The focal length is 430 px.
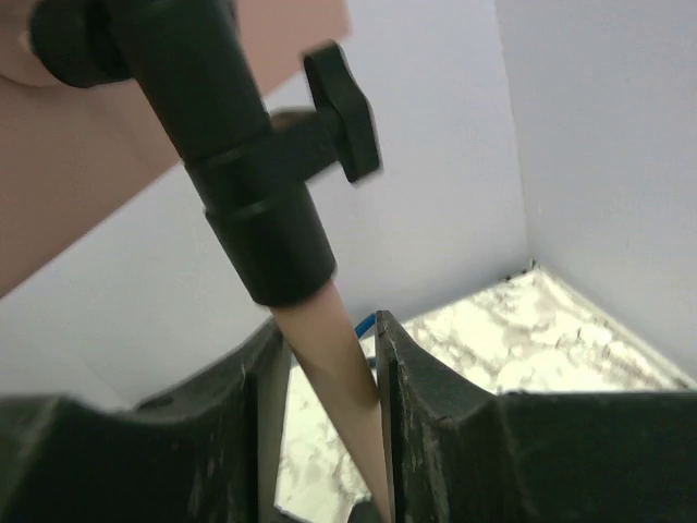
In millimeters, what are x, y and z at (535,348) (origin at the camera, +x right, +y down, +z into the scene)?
(250, 114, 579)

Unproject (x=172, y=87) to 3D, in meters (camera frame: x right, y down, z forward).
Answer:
(-0.039, -0.039, 0.092)

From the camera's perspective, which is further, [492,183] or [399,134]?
[492,183]

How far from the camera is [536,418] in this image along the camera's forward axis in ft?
0.126

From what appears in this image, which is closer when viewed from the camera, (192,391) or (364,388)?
(192,391)

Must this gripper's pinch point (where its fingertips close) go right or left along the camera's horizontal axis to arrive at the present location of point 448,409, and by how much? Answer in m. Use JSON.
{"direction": "right", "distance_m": 0.021}

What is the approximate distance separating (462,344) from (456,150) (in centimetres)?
28.7

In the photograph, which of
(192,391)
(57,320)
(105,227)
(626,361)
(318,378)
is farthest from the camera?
(57,320)

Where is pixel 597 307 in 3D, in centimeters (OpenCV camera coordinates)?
(34.9, 6.1, 60.2)

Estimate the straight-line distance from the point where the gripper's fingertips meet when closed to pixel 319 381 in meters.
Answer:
0.024

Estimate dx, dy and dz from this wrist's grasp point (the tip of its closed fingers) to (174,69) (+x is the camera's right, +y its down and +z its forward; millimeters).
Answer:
(-32, -61, -58)

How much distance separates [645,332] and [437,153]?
365 millimetres

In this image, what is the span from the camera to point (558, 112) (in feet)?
1.768

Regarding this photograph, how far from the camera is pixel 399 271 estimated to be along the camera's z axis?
708 mm

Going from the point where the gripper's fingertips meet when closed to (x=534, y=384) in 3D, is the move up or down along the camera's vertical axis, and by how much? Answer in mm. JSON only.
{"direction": "down", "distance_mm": 130}

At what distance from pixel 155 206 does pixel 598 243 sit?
0.598 metres

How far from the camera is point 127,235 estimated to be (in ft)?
1.929

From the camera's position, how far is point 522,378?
1.791 feet

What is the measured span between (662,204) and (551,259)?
25.9cm

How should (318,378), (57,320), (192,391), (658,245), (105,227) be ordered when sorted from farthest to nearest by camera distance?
(57,320)
(105,227)
(658,245)
(318,378)
(192,391)

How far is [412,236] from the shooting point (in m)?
0.685

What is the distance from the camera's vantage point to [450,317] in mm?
680

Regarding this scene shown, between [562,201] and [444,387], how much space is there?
605 millimetres

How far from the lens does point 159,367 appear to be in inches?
27.58

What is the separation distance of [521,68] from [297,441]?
0.587 m

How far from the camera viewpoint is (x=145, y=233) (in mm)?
591

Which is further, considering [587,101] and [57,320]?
[57,320]
